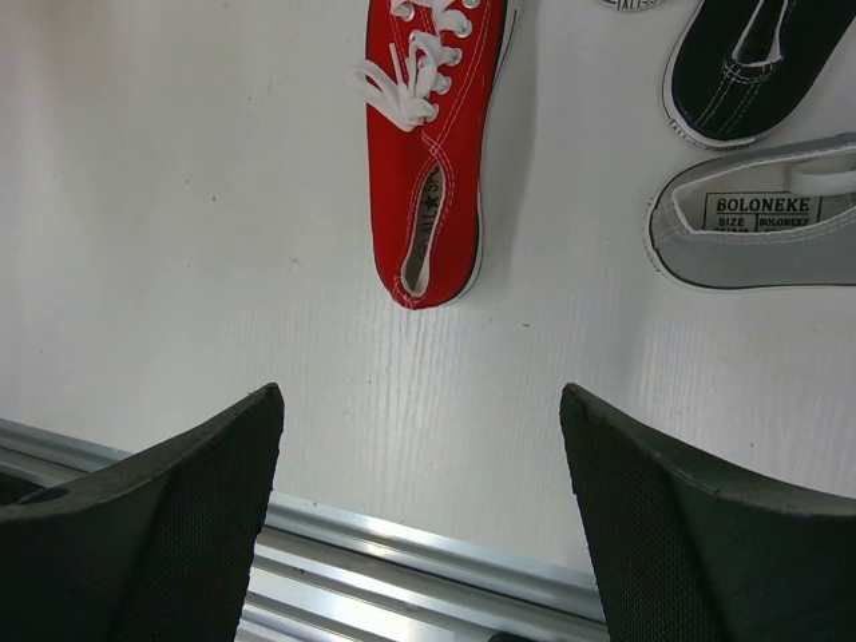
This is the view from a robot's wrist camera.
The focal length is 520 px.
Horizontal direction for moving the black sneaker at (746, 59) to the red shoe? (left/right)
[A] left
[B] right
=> A
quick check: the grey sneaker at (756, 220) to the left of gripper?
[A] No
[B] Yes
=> A
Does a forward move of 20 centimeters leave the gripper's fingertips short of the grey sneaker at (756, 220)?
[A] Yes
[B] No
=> B
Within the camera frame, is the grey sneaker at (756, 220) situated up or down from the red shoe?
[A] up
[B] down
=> B
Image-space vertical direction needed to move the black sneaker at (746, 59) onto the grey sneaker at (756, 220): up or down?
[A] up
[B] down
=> B
